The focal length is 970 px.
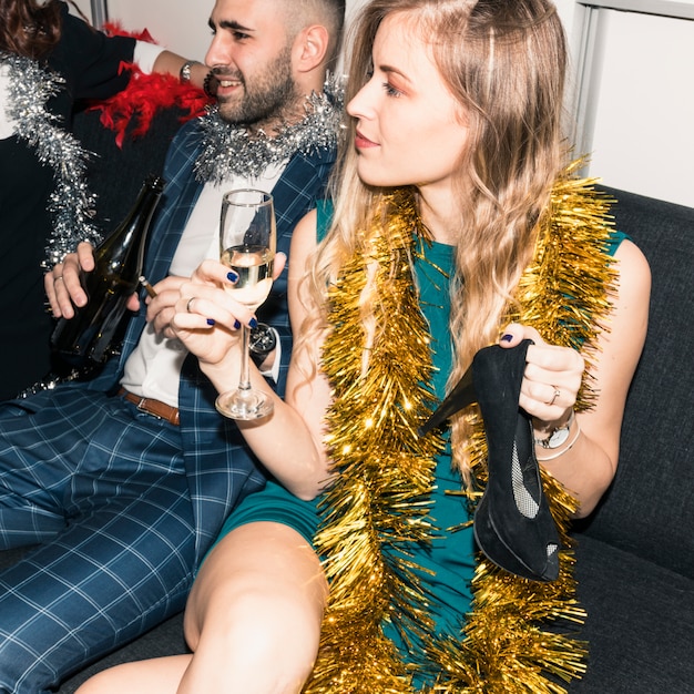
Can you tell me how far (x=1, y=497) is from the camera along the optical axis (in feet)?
5.48

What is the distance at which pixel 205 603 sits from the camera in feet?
4.13

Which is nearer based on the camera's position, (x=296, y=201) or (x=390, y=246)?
(x=390, y=246)

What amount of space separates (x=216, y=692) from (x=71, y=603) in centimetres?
40

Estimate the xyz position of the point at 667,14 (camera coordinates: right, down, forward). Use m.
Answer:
(0.57, -0.59, 1.72)

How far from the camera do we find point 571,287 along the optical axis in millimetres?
1376

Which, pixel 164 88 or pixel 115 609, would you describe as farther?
pixel 164 88

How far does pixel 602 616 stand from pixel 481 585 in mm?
256

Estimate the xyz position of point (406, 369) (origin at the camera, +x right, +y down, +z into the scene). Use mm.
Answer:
(86, 33, 1404)

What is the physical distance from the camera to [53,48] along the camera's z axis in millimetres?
2033

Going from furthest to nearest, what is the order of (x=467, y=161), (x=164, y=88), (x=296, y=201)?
(x=164, y=88), (x=296, y=201), (x=467, y=161)

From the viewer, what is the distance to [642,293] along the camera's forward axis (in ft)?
4.58

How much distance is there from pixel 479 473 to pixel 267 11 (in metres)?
0.99

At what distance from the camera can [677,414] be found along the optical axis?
5.15 feet

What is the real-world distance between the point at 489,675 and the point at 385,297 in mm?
546

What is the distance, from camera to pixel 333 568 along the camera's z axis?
1346 millimetres

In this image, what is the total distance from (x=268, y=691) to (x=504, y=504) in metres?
0.36

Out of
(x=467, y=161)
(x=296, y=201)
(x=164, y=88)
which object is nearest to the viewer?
(x=467, y=161)

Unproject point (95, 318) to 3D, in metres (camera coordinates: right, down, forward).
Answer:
(-0.47, -0.05, 1.83)

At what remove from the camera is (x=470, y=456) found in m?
1.39

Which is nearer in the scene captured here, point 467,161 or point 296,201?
point 467,161

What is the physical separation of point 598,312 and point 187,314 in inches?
22.7

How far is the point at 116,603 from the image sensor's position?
4.76 ft
